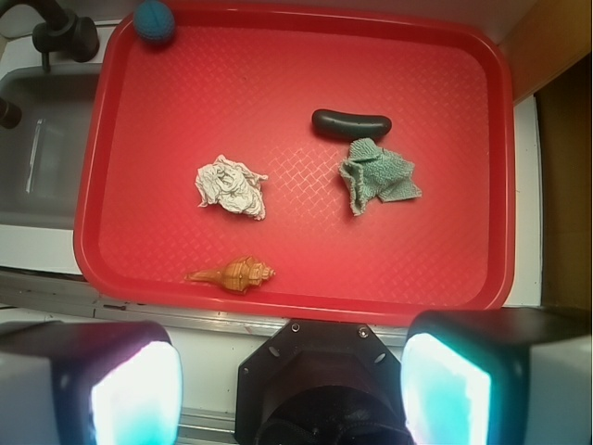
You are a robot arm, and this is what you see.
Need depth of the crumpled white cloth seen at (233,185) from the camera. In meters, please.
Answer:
Somewhere near 0.265 meters.
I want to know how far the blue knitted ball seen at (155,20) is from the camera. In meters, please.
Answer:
The depth is 0.287 meters.
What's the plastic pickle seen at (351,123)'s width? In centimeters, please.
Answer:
Around 2.4 centimeters across.
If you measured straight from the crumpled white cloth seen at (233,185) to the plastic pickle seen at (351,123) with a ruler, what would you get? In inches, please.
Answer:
My estimate is 4.9 inches.
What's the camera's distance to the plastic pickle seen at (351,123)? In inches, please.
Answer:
The depth is 11.1 inches.
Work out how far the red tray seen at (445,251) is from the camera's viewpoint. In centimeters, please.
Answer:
Maybe 28.6 centimeters.
